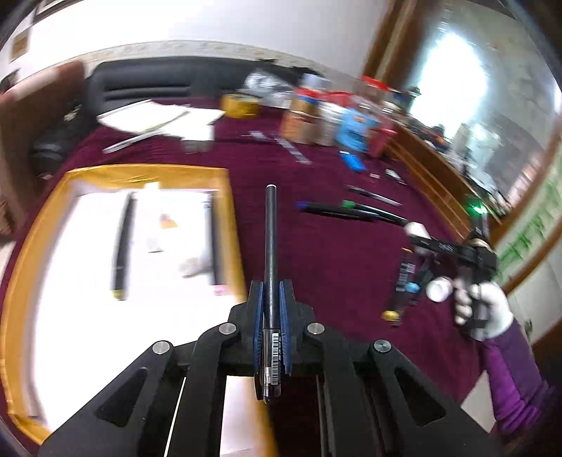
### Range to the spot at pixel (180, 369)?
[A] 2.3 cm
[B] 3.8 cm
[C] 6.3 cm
C

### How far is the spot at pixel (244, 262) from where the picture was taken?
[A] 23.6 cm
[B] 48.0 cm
A

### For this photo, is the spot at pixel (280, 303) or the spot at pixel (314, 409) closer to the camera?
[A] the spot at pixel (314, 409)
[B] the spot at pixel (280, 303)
B

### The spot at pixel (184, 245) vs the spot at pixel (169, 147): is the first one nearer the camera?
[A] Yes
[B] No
A

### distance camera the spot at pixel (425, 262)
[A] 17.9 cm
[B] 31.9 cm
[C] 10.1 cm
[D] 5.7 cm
B

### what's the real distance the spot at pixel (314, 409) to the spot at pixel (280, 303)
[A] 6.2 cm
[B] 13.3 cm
B

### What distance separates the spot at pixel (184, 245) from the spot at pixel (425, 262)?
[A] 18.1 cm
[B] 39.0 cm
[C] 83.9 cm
B

